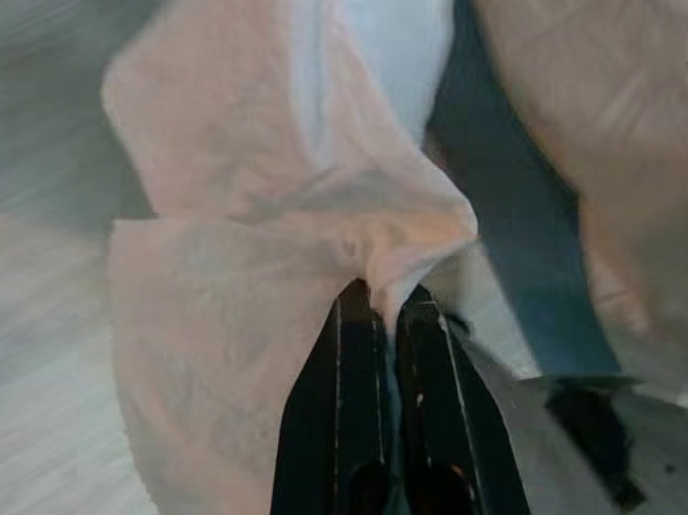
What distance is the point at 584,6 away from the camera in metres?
0.343

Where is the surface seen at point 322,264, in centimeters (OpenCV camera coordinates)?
(-0.4, 0.1, 11.1)

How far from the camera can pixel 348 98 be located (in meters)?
0.104

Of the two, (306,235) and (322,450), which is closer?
(322,450)

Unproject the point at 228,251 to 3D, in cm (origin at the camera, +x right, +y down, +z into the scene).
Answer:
(-2.7, -0.1, 12.9)

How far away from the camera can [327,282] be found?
111mm

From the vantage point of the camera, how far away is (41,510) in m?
0.589

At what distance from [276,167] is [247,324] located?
3.6 centimetres

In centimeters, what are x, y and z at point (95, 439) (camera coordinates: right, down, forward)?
(-26.4, 19.4, 59.0)

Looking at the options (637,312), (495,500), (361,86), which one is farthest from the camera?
(637,312)

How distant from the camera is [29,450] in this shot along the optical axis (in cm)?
58.3

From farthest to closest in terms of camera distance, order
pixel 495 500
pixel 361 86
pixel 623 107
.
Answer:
pixel 623 107 → pixel 361 86 → pixel 495 500

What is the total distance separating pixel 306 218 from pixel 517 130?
415 millimetres

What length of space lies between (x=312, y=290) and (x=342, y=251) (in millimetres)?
12

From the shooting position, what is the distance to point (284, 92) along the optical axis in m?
0.111

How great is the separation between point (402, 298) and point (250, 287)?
46 mm

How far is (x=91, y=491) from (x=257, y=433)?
0.574 metres

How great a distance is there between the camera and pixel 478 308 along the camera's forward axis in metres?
0.648

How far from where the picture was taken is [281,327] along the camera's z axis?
12.0 centimetres

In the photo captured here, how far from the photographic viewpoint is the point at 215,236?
132mm

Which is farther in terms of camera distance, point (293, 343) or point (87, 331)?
point (87, 331)

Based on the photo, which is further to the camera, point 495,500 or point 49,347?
point 49,347

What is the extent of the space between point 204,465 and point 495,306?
560 mm
